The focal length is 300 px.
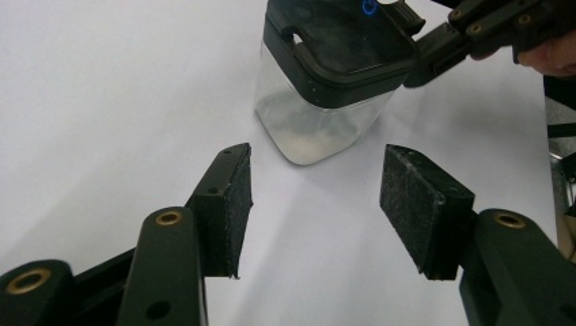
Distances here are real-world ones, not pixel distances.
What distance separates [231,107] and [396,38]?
0.126m

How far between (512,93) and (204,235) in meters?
0.347

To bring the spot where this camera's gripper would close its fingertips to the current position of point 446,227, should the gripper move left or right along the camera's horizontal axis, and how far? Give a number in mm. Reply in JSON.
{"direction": "right", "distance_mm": 30}

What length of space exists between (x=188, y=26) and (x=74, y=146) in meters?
0.143

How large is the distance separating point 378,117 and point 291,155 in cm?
9.3

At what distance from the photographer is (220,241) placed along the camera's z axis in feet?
0.256

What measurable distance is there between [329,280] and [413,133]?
145mm

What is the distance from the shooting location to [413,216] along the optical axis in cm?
8.5

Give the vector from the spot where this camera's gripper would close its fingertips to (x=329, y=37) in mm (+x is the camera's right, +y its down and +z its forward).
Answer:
(12, -69, 44)

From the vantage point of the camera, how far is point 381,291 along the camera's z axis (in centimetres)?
18.3

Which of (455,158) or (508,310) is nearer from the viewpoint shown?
(508,310)

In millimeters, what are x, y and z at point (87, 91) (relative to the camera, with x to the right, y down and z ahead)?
(-146, -52, 213)

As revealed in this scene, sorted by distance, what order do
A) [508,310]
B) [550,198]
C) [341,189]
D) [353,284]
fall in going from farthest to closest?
[550,198], [341,189], [353,284], [508,310]

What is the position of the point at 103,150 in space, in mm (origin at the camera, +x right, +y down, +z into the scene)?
(-122, -9, 194)

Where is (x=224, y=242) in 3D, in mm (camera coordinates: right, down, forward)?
(-17, 21, 78)

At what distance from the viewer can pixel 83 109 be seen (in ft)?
0.674

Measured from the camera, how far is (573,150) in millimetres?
1162

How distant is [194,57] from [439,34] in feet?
0.610

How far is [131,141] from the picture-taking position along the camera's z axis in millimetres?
200

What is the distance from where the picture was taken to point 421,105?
0.268m

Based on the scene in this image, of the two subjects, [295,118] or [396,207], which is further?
[295,118]

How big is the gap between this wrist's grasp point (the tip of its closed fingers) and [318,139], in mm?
85

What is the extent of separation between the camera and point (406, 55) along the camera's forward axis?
0.161 m

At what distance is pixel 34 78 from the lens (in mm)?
210

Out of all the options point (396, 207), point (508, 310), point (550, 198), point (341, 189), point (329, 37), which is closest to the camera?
point (508, 310)

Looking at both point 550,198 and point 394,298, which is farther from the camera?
point 550,198

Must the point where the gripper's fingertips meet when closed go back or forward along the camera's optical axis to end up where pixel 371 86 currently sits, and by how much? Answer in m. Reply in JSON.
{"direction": "forward", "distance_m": 0.045}
